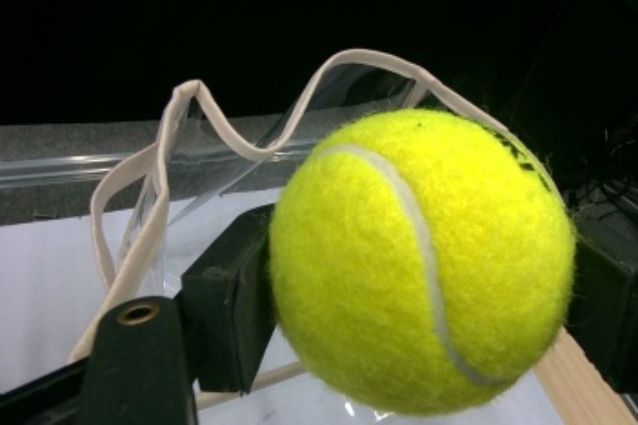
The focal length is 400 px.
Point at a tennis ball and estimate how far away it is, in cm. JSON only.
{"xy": [424, 240], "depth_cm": 6.3}
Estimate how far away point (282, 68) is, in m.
1.173
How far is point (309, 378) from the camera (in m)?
0.336
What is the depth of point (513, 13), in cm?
122.6
